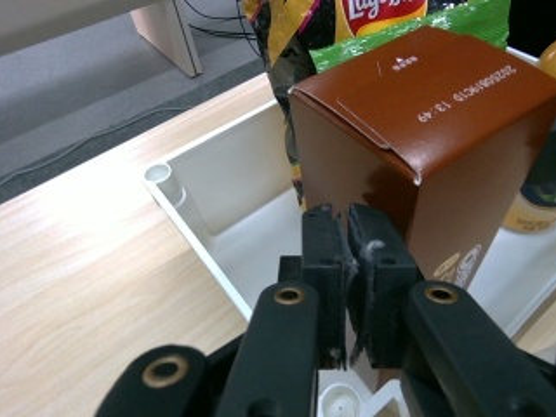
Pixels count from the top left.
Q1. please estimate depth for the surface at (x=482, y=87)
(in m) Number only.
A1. 0.079

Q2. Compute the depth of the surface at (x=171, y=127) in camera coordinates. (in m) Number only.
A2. 0.406

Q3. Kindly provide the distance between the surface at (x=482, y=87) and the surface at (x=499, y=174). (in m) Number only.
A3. 0.021

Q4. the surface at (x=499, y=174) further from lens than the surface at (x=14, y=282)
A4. No.

